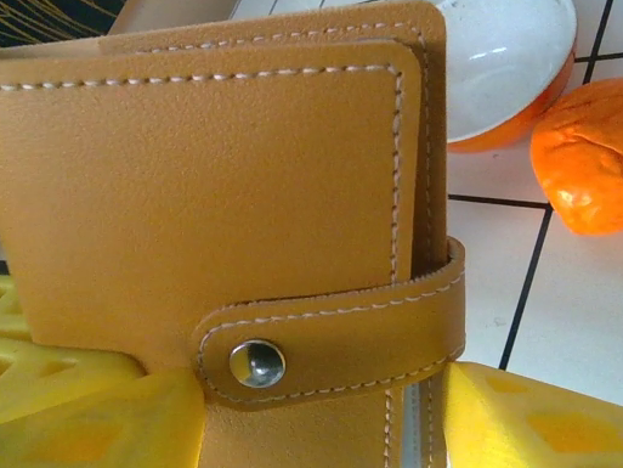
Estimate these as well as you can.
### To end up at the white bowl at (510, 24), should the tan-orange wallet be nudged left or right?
right

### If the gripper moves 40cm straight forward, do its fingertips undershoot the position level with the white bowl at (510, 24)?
no

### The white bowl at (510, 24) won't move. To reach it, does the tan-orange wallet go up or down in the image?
up

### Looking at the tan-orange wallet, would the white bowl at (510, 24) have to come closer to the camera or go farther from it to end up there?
closer

